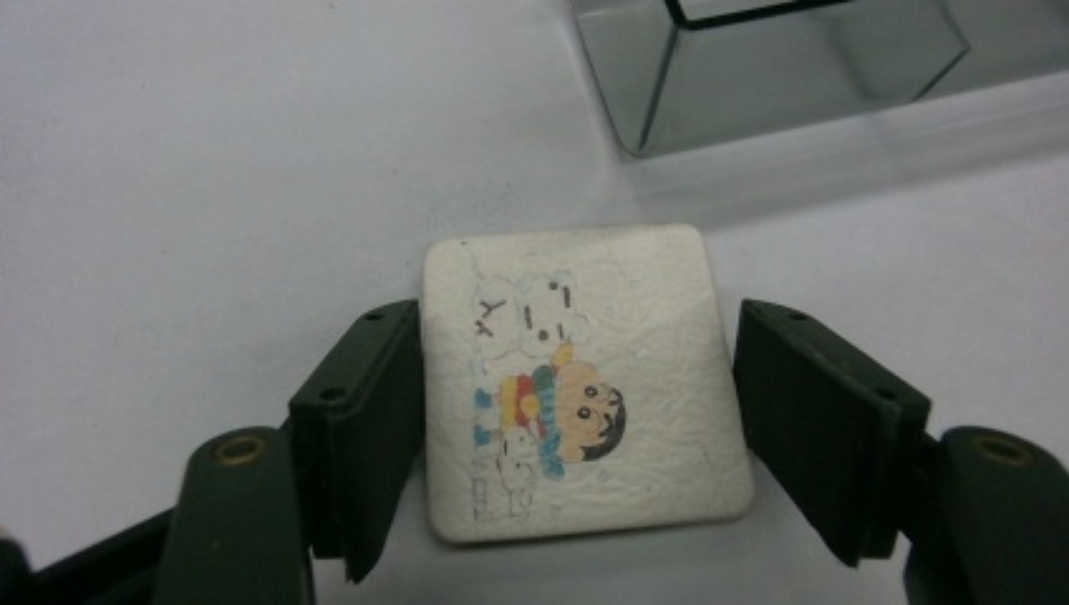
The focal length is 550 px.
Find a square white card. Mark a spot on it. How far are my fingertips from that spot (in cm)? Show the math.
Where the fingertips would meet: at (584, 334), depth ≈ 11.2 cm
Square white card: at (583, 424), depth ≈ 8.7 cm
Forward = object depth - fingertip depth = 8.7 - 11.2 = -2.5 cm
Right of the fingertips ≈ -0.2 cm
Down from the fingertips ≈ 1.3 cm
Distance = √(forward² + right² + down²) = √((-2.5)² + (-0.2)² + 1.3²) = 2.8 cm
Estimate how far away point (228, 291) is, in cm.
11.3
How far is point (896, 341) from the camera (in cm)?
11.0
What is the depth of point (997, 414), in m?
0.105
